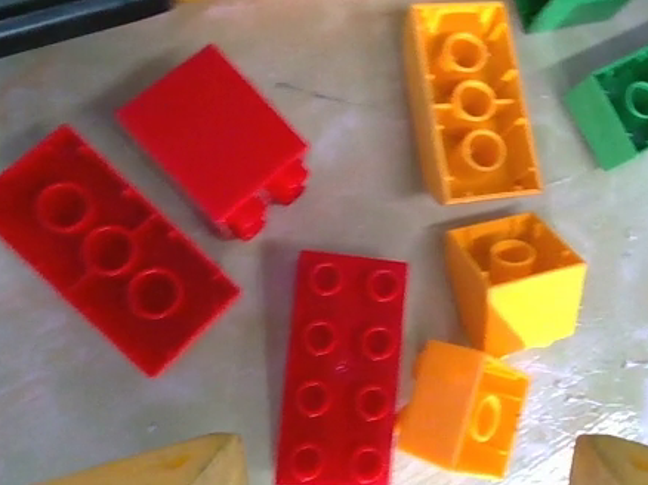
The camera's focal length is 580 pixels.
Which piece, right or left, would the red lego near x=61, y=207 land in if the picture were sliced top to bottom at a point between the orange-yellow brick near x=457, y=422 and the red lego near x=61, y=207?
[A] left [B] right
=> A
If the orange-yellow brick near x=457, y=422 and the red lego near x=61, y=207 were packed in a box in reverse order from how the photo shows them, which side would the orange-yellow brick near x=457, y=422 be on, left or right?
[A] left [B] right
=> A
